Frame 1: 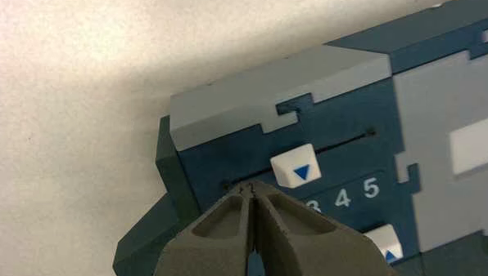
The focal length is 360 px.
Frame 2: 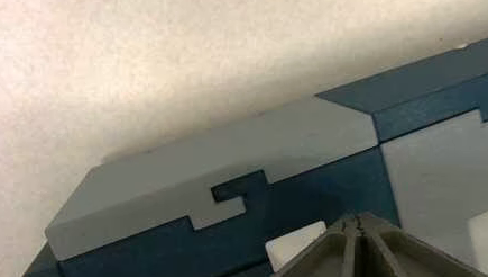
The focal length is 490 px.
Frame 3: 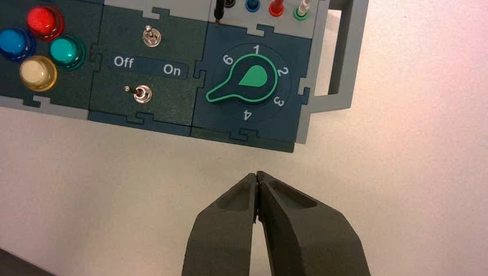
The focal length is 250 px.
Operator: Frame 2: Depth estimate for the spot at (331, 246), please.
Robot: around 4.1 inches
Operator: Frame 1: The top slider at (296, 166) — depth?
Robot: around 5.9 inches
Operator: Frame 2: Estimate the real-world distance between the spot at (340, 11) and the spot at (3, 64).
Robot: around 5.8 inches
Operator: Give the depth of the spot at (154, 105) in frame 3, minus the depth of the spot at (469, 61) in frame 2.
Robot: 2.2 inches
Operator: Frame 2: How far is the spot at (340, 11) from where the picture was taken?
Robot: around 9.0 inches
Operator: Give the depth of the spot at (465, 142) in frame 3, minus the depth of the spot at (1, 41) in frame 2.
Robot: 4.1 inches
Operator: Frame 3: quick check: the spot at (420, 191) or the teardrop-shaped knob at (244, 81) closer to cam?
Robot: the teardrop-shaped knob at (244, 81)
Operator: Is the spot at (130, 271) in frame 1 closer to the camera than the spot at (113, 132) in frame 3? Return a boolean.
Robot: true
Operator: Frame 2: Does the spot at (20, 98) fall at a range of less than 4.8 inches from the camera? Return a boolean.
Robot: false
